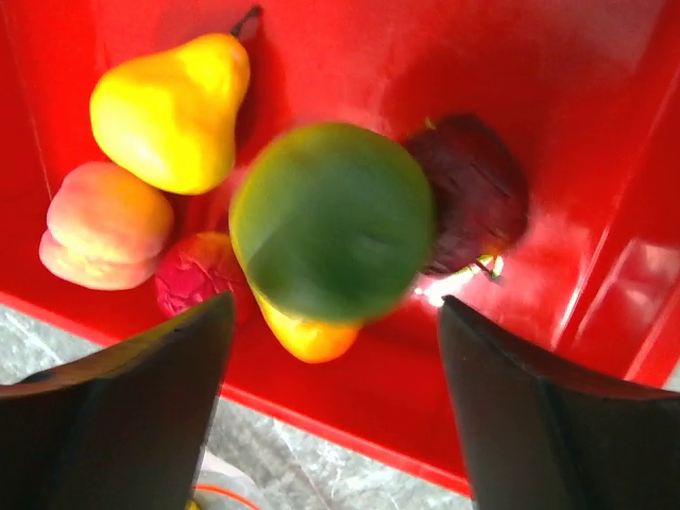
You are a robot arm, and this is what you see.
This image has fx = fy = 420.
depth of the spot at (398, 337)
278 mm.
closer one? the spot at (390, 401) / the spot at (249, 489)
The spot at (390, 401).
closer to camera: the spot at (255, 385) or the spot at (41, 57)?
The spot at (255, 385).
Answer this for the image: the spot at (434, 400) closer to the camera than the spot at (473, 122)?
No.
